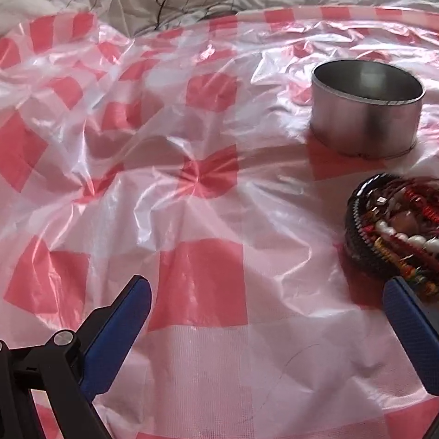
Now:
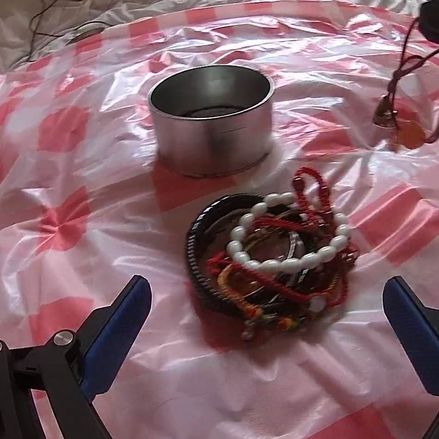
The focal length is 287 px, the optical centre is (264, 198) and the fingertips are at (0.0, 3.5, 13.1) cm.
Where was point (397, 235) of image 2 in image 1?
out of view
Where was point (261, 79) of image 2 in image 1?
[410, 80]
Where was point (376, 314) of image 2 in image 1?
out of view
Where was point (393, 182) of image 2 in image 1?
out of view
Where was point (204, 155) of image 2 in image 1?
[361, 137]
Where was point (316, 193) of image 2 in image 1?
out of view
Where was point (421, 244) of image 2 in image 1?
out of view
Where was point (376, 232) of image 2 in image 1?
out of view
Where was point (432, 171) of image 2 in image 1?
out of view
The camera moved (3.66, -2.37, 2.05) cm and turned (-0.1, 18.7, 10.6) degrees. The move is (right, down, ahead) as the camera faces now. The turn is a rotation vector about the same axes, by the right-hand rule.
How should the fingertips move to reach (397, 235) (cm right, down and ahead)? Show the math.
Match in image 1: out of view, so can't triangulate
Estimated depth ≈ 16.6 cm
Right of the camera ≈ 8.4 cm
Down from the camera ≈ 2.3 cm
Offset = (right, down, depth) − fingertips = (8.4, 2.3, 16.6) − (0.0, 3.5, 13.1) = (8.4, -1.2, 3.5) cm
Is that point where the fingertips would close? no
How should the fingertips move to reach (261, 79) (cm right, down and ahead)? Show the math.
Match in image 1: (410, 80)
Lens distortion: too large to triangulate
Estimated depth ≈ 22.2 cm
Right of the camera ≈ -0.3 cm
Down from the camera ≈ -9.8 cm
Offset = (right, down, depth) − fingertips = (-0.3, -9.8, 22.2) − (0.0, 3.5, 13.1) = (-0.3, -13.3, 9.1) cm
Is that point where the fingertips would close? no
